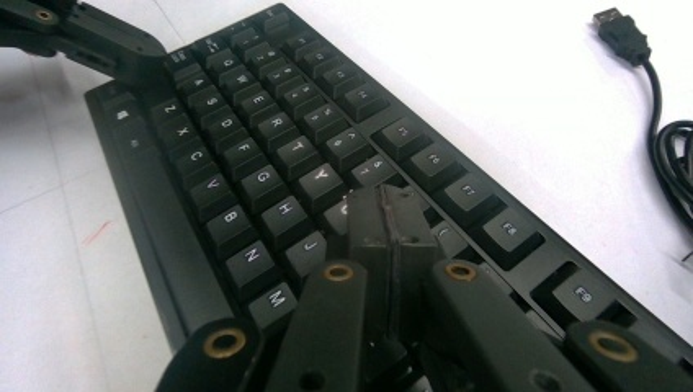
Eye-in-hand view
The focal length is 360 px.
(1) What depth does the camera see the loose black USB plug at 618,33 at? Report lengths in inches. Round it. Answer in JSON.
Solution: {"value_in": 8}
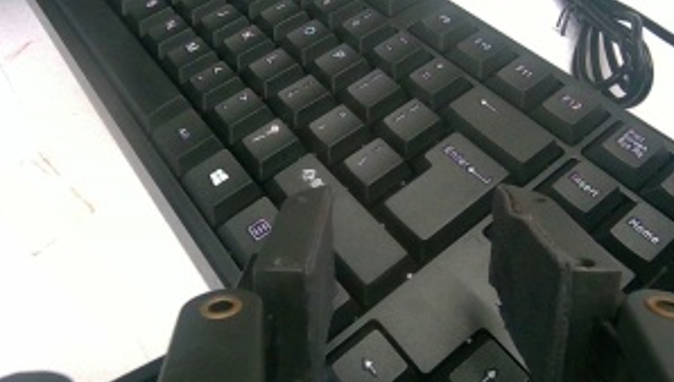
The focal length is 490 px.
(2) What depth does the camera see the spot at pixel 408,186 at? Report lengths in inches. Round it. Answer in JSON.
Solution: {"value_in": 5}
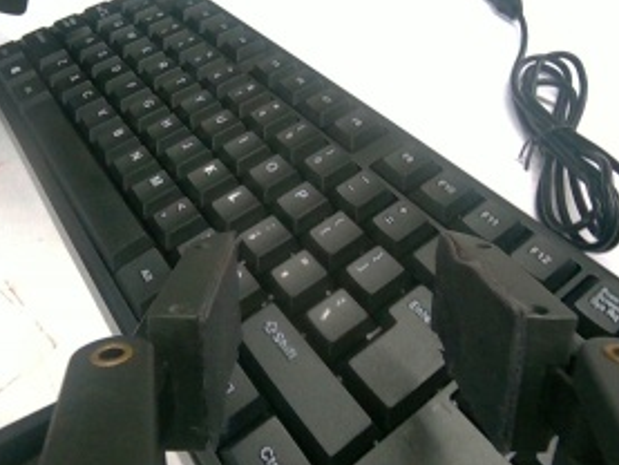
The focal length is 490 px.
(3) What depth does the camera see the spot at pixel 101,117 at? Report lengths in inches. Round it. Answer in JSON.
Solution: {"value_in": 8}
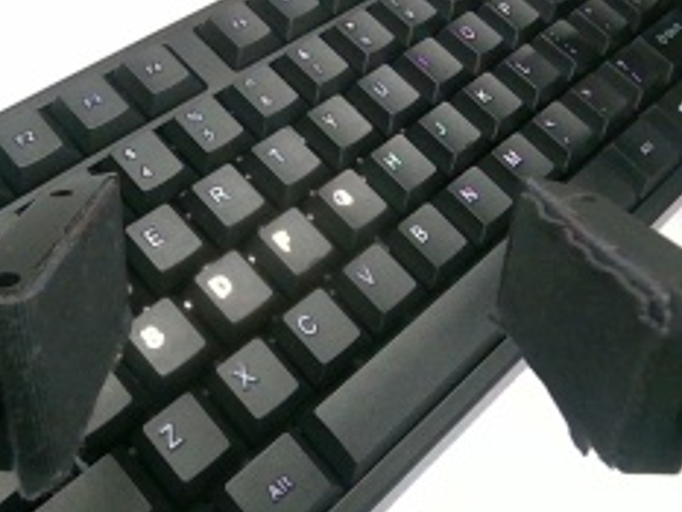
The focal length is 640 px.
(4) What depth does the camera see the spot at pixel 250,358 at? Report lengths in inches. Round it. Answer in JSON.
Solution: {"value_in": 5}
